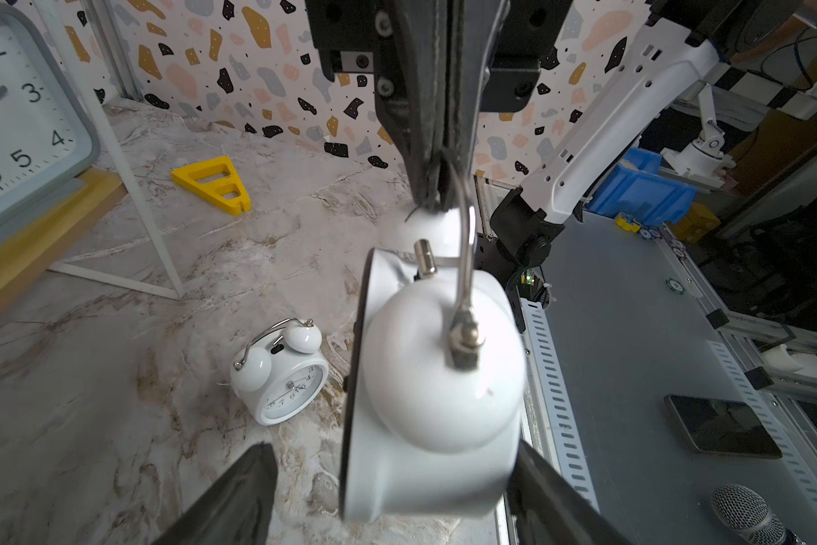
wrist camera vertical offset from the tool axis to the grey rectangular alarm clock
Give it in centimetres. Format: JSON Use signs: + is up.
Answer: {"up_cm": 8.0}
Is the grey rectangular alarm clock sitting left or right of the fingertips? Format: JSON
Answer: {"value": "left"}
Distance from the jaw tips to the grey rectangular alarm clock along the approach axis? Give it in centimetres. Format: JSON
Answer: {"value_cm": 16.7}
